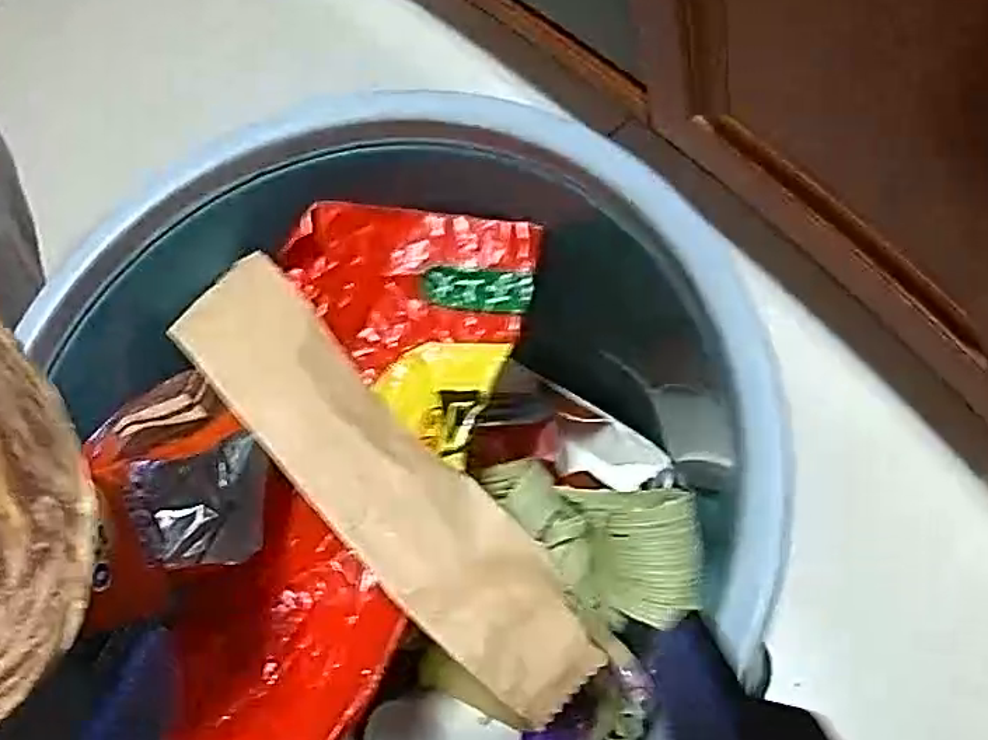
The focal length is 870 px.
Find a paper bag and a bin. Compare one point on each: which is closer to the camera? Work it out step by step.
Paper bag: at (387, 491), depth ≈ 23.0 cm
Bin: at (725, 349), depth ≈ 18.5 cm
Compare the depths: 18.5 < 23.0
Closer: bin
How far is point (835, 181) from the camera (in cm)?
47.6
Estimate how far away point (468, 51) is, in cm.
84.2
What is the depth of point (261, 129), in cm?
25.5
